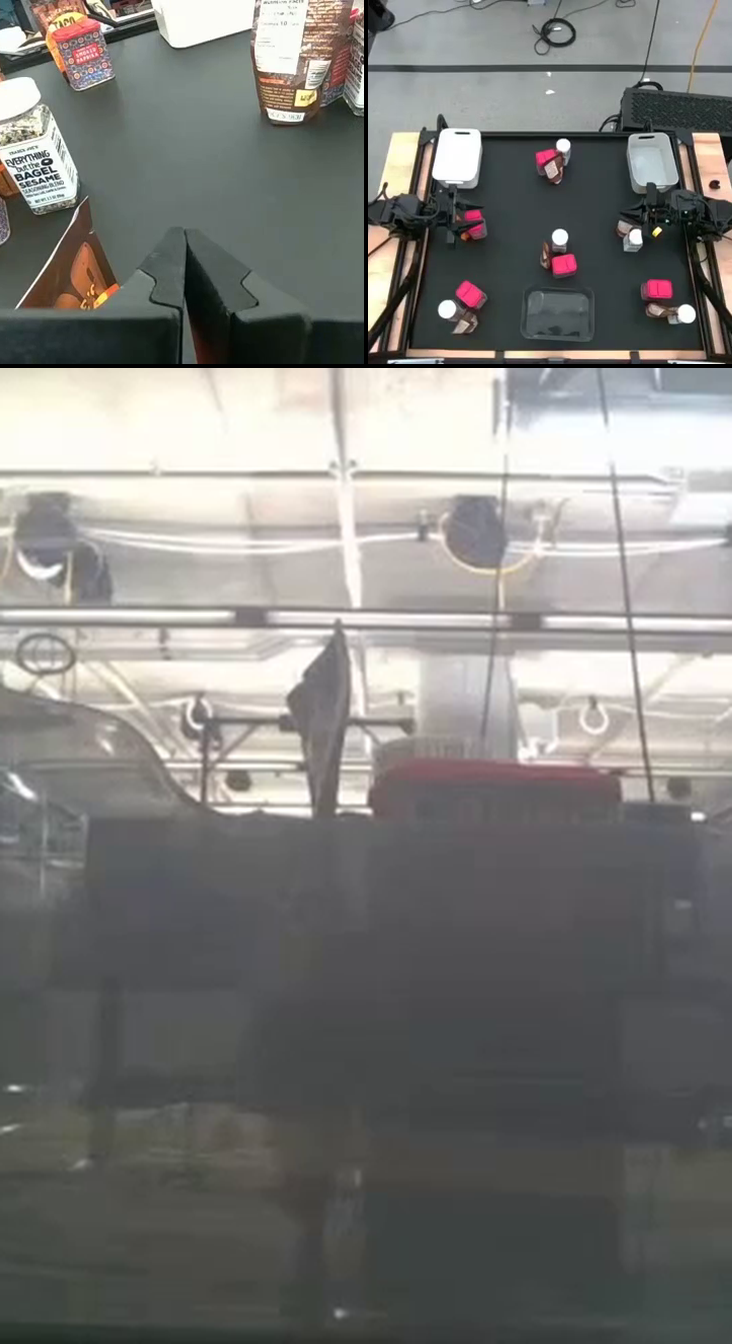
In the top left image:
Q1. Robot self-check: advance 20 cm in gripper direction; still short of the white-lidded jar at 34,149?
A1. No

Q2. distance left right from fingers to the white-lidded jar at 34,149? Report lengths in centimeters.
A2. Left: 9.9 cm

